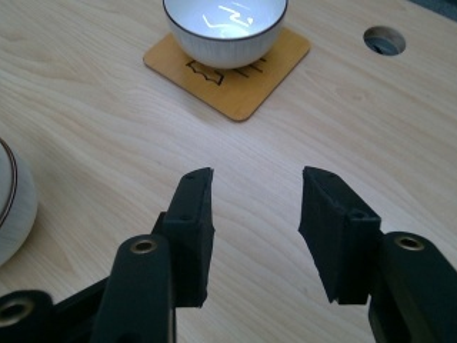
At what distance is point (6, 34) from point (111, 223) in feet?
0.891

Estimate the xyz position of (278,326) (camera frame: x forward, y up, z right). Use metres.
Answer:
(0.231, -0.116, 0.038)

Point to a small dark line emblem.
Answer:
[198,69]

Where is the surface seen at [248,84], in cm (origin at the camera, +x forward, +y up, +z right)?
(32.2, 9.0, 2.2)

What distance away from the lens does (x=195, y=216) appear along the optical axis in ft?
0.246

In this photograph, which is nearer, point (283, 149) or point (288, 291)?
point (288, 291)

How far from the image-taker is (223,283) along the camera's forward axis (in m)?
0.244

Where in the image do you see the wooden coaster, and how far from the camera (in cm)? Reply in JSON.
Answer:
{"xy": [251, 89], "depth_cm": 32.0}

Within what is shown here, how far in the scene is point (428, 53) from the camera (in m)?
0.354

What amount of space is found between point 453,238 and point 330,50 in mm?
228

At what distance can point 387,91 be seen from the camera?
0.328m

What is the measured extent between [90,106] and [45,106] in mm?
46

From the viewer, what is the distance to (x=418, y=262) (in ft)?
0.202

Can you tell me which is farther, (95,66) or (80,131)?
(95,66)

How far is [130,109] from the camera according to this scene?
0.314 m

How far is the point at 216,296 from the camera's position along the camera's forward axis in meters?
0.240

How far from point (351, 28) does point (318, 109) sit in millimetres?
134

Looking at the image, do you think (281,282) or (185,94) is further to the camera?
(185,94)

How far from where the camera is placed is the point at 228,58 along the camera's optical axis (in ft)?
0.926
